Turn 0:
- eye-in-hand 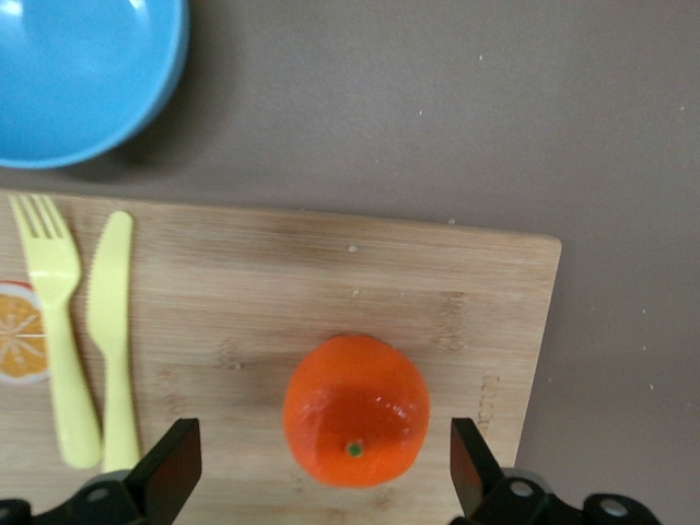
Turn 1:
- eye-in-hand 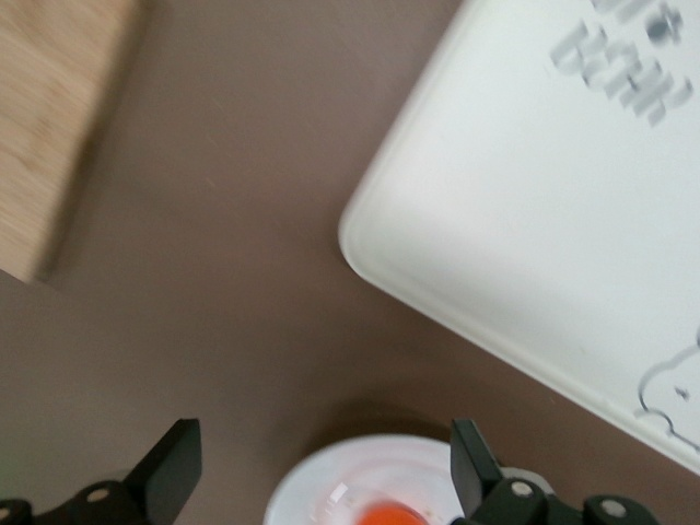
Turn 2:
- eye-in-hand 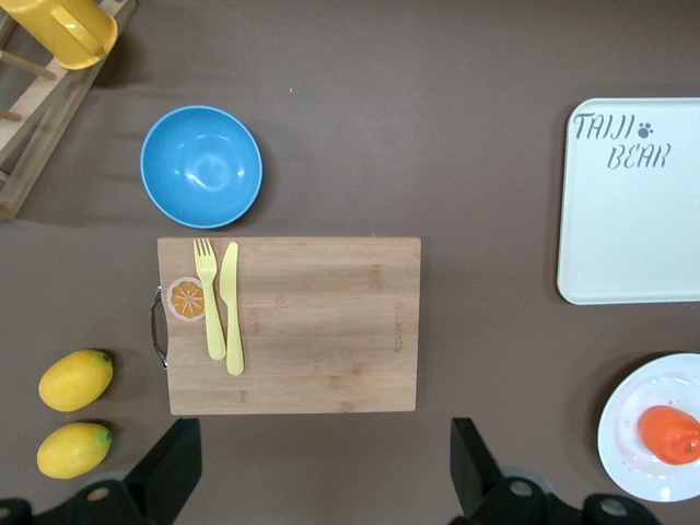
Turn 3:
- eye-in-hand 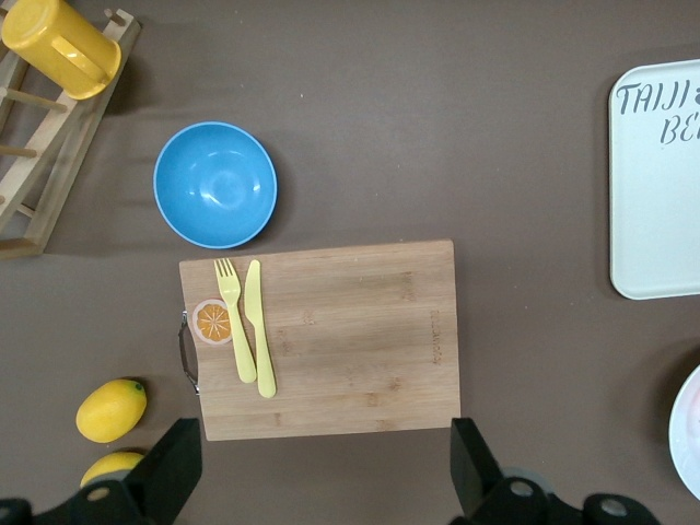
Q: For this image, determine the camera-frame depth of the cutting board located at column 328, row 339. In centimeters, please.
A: 52.0 cm
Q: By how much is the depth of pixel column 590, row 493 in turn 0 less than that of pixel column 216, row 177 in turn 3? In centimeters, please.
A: 20.1 cm
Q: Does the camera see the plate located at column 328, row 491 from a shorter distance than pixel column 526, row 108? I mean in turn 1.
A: No
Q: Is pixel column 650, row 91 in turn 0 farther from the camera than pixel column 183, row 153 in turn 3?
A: No
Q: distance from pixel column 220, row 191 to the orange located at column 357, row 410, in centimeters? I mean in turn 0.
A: 13.4 cm
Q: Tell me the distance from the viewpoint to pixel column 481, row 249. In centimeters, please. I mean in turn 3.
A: 51.1 cm
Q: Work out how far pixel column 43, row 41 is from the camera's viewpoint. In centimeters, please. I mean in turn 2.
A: 41.2 cm
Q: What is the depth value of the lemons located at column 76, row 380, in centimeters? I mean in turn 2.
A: 50.3 cm
